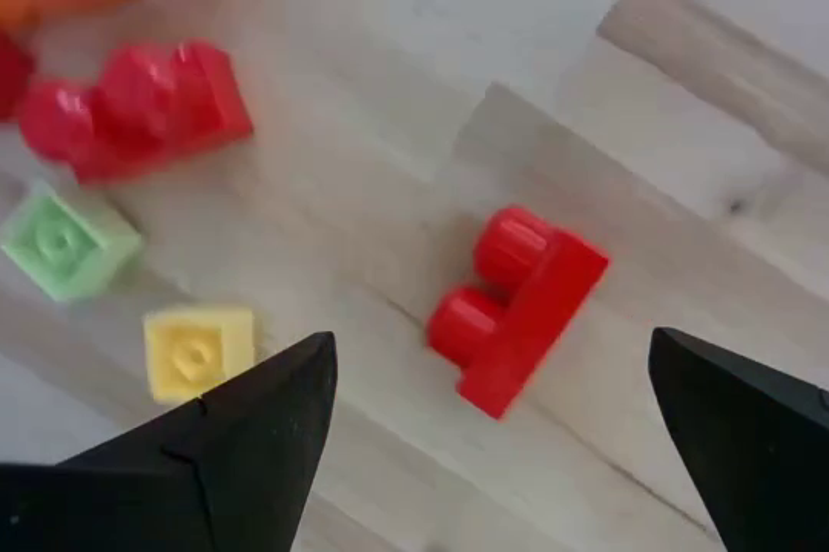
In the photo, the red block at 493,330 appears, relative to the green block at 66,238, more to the right.
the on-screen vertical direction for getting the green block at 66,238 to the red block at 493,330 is down
